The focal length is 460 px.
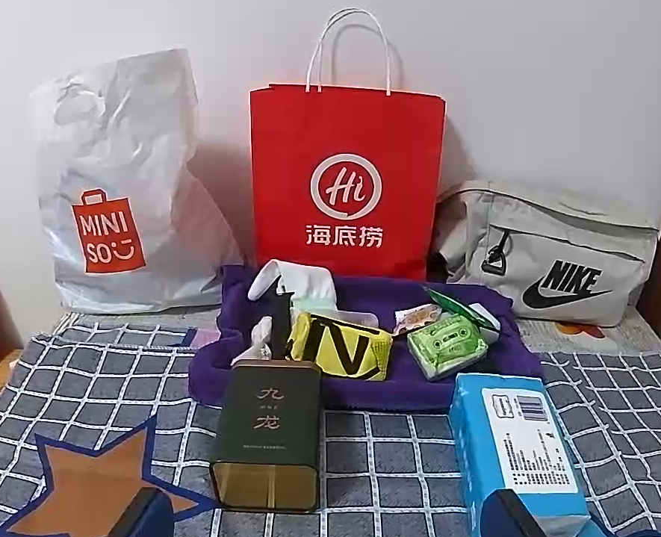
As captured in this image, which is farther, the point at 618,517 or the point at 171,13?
the point at 171,13

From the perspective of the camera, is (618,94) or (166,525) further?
(618,94)

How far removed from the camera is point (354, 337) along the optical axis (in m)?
0.488

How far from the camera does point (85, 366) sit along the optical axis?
1.527 ft

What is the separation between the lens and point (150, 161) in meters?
0.464

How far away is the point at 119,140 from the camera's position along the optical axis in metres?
0.447

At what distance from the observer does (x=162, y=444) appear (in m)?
0.378

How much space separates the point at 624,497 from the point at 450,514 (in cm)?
17.9

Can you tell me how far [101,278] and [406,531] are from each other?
0.448 meters

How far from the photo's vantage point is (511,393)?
1.243 ft

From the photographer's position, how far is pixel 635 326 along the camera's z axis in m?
0.634

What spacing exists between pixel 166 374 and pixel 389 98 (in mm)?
401

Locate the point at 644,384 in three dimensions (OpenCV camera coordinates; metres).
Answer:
(0.418, 0.129, 0.492)

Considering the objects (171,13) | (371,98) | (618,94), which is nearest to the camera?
(371,98)

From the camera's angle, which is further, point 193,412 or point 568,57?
point 568,57

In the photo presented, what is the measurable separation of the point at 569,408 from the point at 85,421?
0.514m

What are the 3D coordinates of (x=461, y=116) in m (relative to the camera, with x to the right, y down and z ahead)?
(0.189, -0.233, 0.639)

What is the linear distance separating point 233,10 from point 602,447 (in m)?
0.702

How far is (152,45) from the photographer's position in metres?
0.578

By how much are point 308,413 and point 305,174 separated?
12.19 inches

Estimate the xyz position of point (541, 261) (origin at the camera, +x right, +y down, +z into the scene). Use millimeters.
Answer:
(282, -21, 576)

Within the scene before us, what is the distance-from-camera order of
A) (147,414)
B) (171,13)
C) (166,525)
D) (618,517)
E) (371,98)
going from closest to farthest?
(166,525), (618,517), (147,414), (371,98), (171,13)

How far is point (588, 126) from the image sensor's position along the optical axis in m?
0.636
